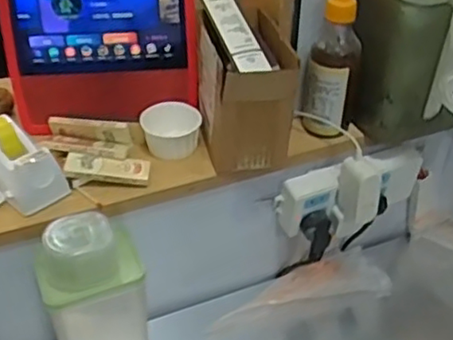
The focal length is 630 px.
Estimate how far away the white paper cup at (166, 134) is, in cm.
68.4
